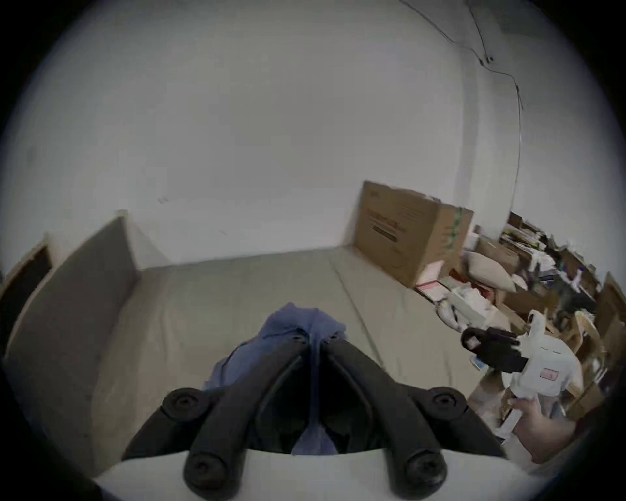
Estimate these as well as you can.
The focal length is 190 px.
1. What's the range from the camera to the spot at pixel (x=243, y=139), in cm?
That's 81.3 cm.
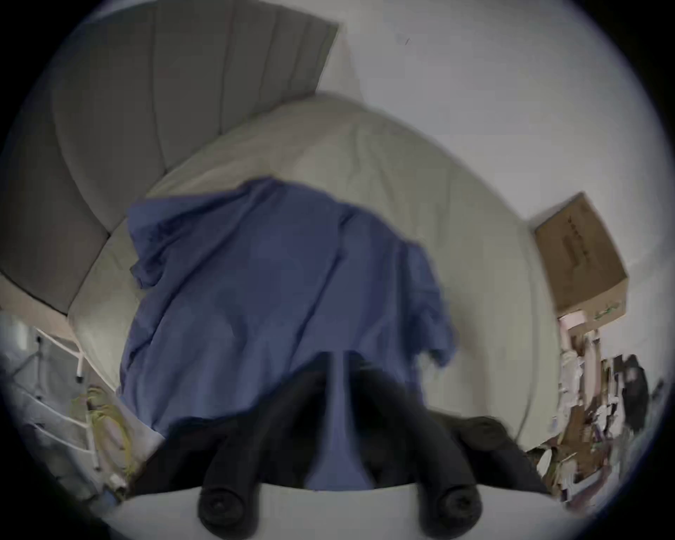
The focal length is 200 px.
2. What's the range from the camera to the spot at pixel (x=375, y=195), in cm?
That's 34.6 cm.
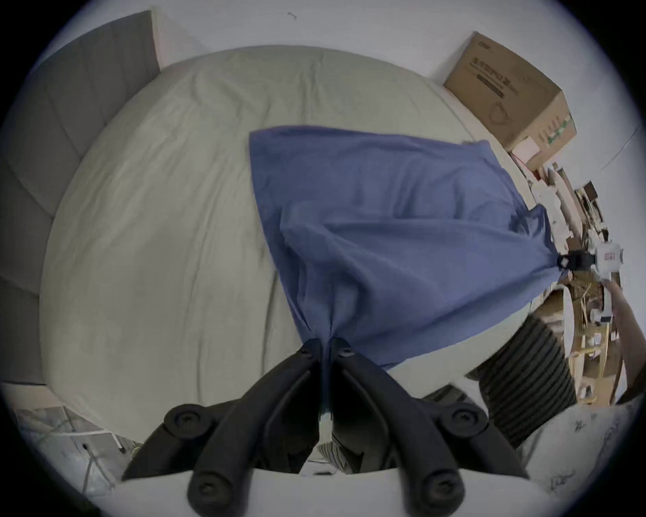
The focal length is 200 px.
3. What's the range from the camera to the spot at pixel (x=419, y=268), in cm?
That's 20.7 cm.
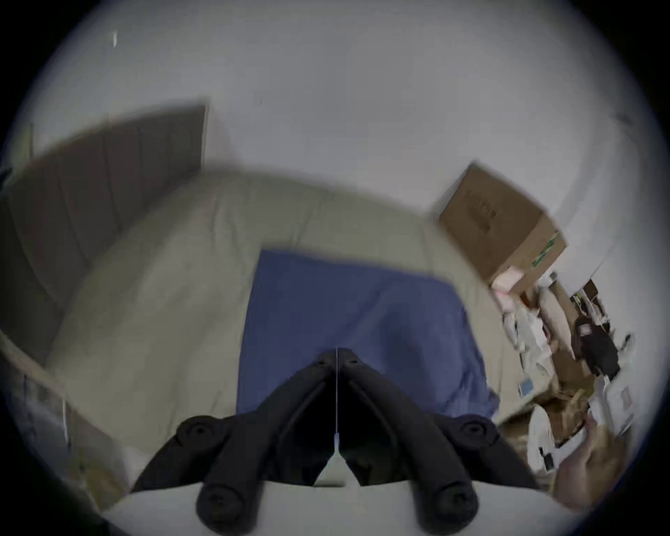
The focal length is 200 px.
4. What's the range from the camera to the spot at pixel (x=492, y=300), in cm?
That's 74.1 cm.
